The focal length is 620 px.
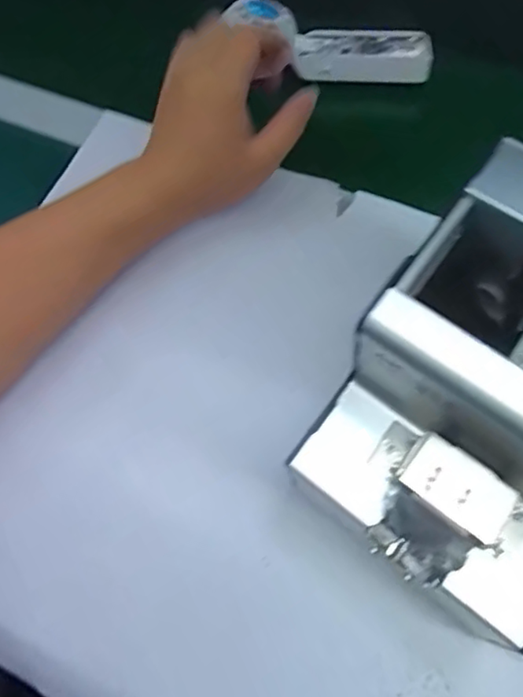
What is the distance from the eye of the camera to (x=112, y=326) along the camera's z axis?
1.384ft

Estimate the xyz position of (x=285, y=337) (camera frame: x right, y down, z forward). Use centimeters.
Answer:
(1.8, -1.0, 42.8)

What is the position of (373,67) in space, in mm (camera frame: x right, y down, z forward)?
(92, -231, 470)

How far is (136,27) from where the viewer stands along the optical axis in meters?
0.814

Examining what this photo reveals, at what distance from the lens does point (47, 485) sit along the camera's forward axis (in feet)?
1.340

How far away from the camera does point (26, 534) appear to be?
1.316ft

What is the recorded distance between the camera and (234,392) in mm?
420

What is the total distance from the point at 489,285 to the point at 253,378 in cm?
16.7

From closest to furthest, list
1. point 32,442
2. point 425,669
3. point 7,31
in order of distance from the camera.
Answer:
point 425,669, point 32,442, point 7,31

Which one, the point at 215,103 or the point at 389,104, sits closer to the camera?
the point at 215,103

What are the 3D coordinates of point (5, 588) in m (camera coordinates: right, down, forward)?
(-0.148, 0.135, 0.392)

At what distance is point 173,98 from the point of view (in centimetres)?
38.4

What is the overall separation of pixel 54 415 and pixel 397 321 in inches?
10.07

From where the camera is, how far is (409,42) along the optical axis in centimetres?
47.6

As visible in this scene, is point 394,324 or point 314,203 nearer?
point 394,324

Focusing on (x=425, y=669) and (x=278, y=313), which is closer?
(x=425, y=669)

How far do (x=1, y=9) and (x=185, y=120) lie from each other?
509mm

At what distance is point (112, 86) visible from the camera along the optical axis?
0.896m

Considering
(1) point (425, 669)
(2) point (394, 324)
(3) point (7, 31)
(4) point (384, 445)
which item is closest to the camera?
(2) point (394, 324)

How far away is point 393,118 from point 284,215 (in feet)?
0.528

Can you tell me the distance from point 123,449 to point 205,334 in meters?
0.090

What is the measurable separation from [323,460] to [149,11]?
2.404ft

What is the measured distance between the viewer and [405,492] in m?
0.274
